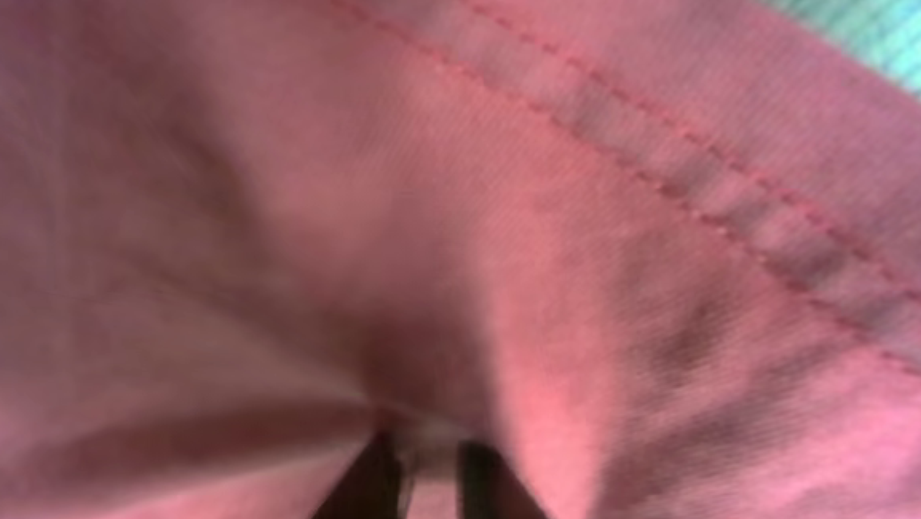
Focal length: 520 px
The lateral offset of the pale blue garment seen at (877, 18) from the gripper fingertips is 44mm right.
